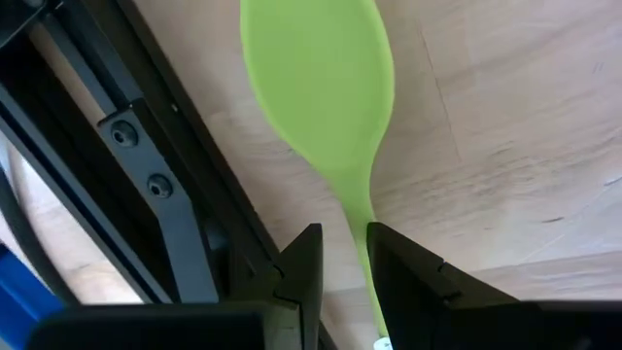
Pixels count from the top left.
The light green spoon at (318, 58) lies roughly six centimetres from the fingertips.
